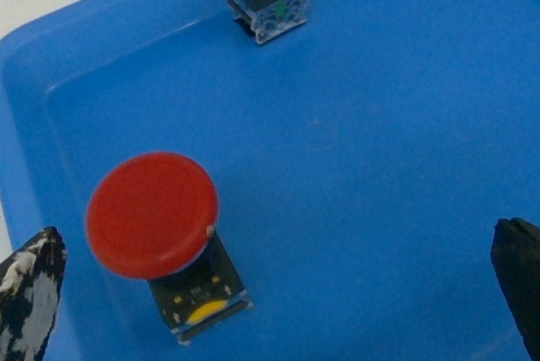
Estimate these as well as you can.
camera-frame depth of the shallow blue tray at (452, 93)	25.1 centimeters
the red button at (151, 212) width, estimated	3.7 centimeters
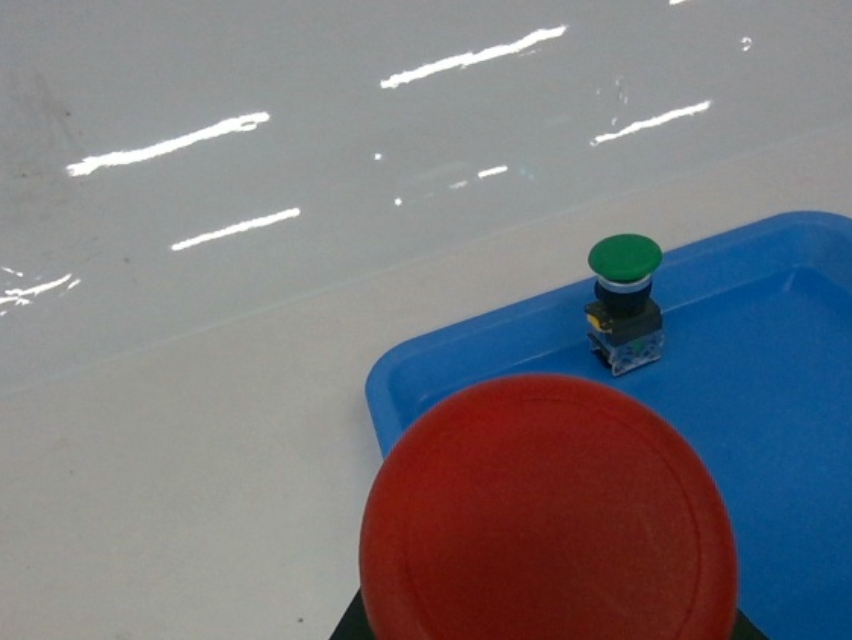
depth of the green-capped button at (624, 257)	32.2 centimeters
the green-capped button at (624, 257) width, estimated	3.7 centimeters
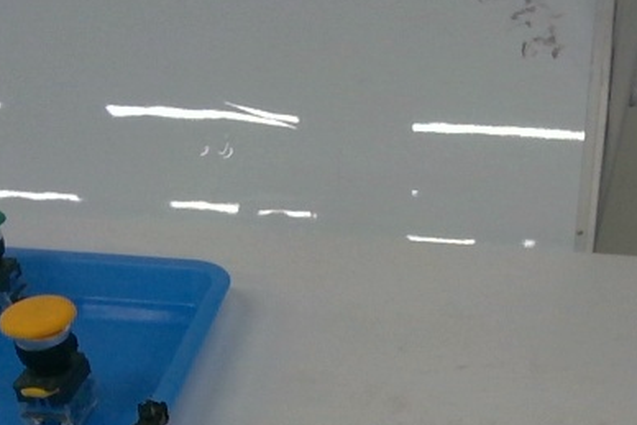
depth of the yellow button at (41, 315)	35.3 centimeters
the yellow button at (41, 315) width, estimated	3.8 centimeters
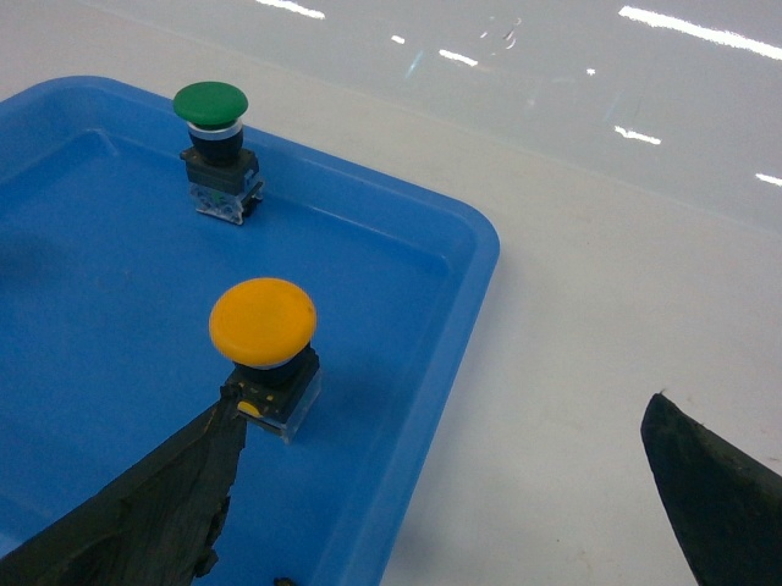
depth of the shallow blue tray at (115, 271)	27.7 centimeters
